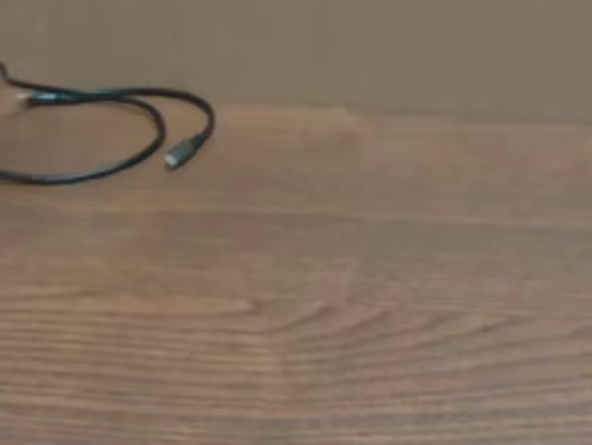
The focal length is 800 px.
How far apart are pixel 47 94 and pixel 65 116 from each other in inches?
1.57

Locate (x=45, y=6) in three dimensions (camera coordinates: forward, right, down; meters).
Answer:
(0.638, -0.185, -0.163)

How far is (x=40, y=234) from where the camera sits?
475 millimetres

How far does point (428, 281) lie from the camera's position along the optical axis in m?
0.419

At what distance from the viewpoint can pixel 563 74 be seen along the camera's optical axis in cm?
58.3

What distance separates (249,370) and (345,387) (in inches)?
1.76

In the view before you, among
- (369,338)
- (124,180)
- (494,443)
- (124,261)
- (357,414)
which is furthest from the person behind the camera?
(124,180)

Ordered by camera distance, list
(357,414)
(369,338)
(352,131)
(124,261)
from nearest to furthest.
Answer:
(357,414)
(369,338)
(124,261)
(352,131)

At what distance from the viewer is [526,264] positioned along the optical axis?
429 mm

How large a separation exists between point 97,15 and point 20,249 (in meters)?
0.243

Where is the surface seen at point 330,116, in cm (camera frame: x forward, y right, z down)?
(61.0, 2.8, -8.0)

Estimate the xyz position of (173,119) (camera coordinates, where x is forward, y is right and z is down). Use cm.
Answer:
(60.9, -8.7, -7.6)

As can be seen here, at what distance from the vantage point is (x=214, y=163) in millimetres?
548

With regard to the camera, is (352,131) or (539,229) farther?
(352,131)

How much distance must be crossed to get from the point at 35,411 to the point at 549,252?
0.273 meters

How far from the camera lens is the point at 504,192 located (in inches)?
19.70

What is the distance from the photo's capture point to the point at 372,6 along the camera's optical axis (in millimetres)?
587

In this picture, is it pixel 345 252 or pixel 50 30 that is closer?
pixel 345 252

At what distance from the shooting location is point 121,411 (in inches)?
13.69

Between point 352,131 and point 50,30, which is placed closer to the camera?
point 352,131

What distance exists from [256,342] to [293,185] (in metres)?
0.157

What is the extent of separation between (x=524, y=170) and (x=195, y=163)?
22.1cm

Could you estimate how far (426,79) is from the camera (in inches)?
23.88
